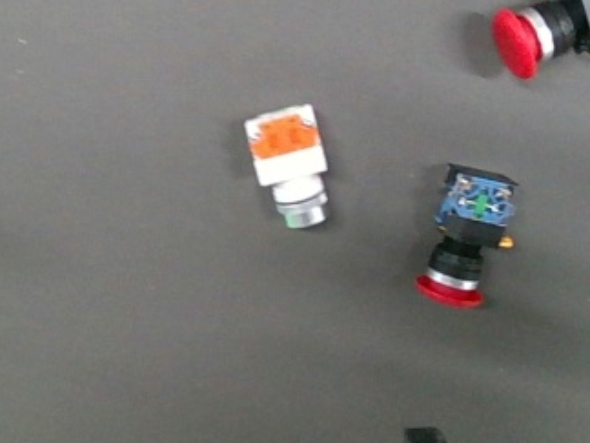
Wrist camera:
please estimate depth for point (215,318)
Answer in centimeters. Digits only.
44
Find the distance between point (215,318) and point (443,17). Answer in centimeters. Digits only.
22
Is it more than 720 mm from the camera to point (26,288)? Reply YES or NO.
NO
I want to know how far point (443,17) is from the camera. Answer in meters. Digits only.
0.38
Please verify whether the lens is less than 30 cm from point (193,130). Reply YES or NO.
NO
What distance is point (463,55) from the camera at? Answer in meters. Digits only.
0.39
